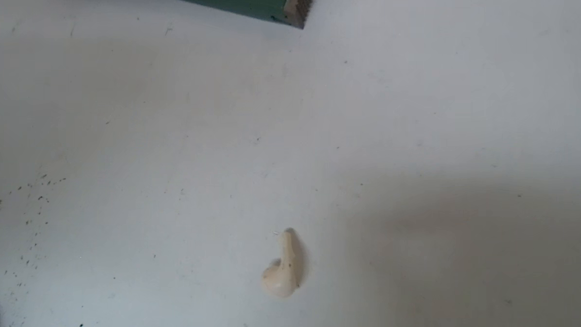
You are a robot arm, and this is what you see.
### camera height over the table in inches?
7.0 in

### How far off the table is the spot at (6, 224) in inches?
0.0 in

